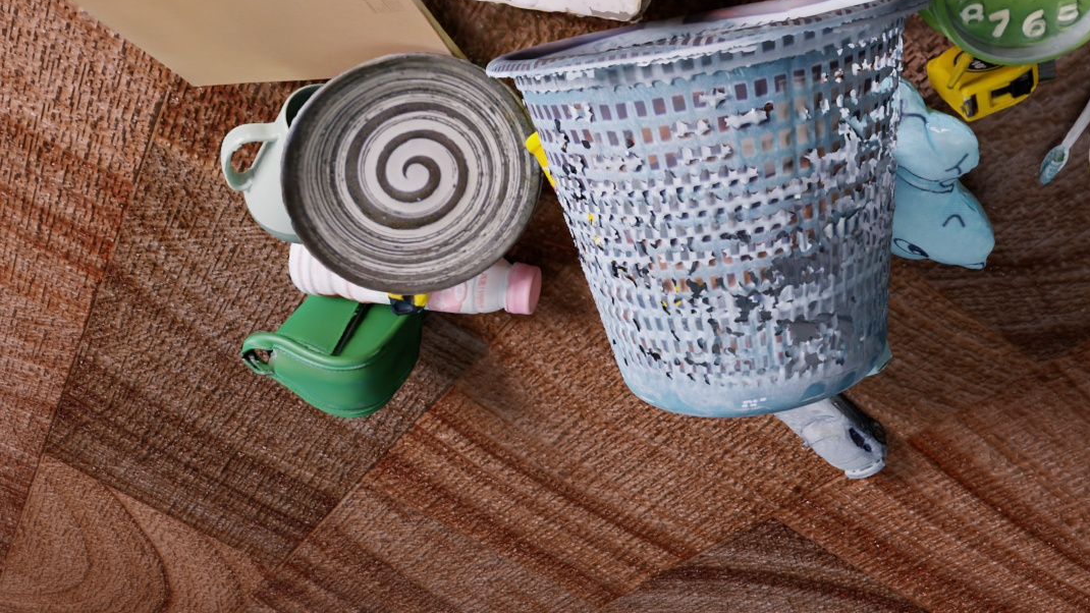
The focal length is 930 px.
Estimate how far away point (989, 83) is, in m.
0.53
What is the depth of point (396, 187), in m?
0.64
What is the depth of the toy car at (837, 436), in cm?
80.4
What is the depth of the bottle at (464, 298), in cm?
76.1
